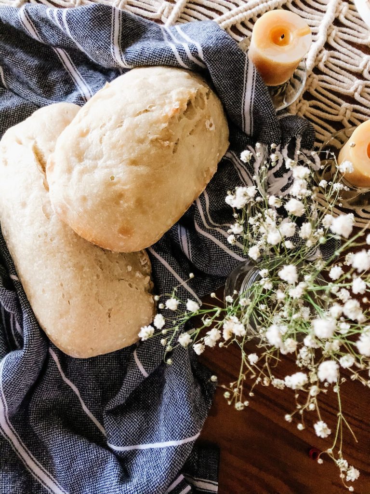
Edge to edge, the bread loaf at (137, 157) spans 15 centimetres.
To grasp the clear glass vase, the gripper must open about 11 centimetres.
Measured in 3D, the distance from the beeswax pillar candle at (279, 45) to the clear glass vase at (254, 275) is 26 centimetres.
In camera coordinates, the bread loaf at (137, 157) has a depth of 67 centimetres.
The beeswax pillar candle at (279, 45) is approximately 6 centimetres in width.
